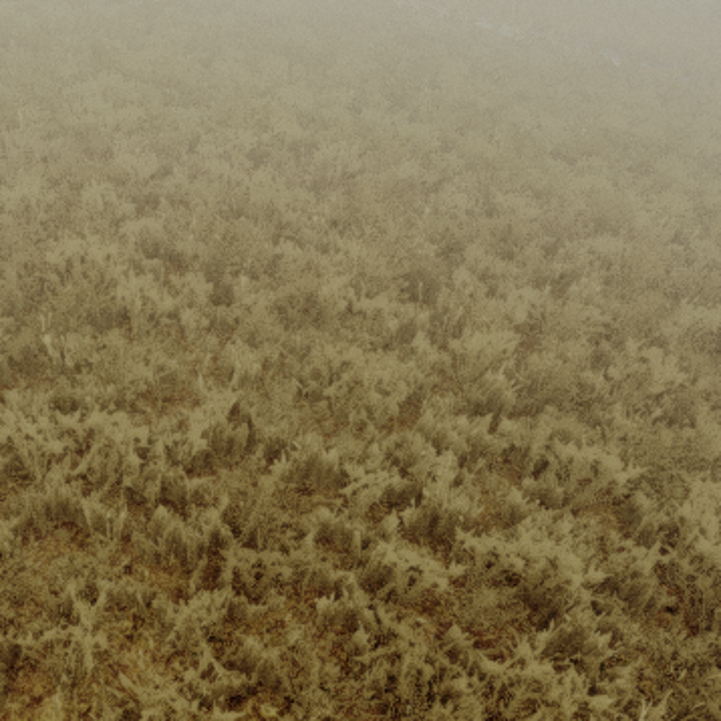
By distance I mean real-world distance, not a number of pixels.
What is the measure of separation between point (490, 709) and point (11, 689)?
2549 mm

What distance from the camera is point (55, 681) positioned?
301cm

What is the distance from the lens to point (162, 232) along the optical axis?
6.26m

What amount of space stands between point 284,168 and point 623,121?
7.72 meters

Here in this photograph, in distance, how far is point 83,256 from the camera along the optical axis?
233 inches

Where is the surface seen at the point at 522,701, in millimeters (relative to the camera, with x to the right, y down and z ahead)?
(897, 1969, 3885)

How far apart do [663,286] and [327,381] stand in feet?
15.4

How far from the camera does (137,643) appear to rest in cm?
343

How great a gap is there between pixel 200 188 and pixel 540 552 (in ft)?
16.8

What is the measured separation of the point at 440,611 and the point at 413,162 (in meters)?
6.99

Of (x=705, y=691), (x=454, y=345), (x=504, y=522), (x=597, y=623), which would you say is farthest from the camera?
(x=454, y=345)

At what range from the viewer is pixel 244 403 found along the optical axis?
15.8 feet

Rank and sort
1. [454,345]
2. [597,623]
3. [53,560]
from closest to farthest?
[53,560] → [597,623] → [454,345]

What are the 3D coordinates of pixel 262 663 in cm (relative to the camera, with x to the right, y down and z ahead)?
(-54, 164, 341)

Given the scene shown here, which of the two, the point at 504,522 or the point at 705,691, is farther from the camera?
the point at 504,522

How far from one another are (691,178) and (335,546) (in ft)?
32.4

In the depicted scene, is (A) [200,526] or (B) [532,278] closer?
(A) [200,526]

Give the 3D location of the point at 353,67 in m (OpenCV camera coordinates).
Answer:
(-0.24, -5.87, 13.23)

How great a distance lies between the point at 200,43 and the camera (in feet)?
39.9

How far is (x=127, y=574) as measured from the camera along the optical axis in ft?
12.2

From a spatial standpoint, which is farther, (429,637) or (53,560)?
(429,637)

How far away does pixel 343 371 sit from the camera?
5392 mm

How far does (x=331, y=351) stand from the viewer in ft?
17.0
